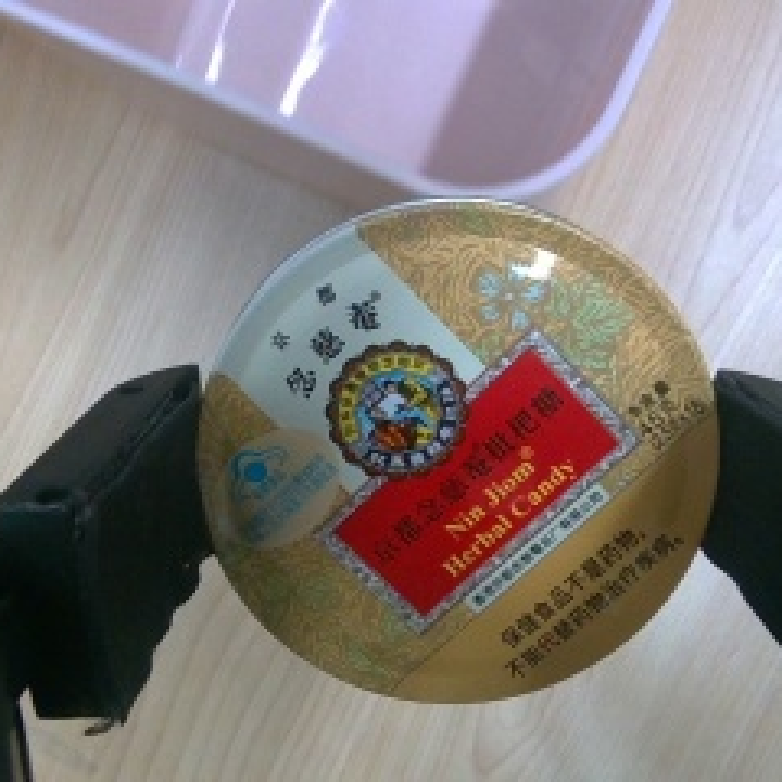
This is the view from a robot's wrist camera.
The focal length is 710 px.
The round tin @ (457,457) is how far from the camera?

8.6 centimetres.

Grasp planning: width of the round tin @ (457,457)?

6.5 centimetres.

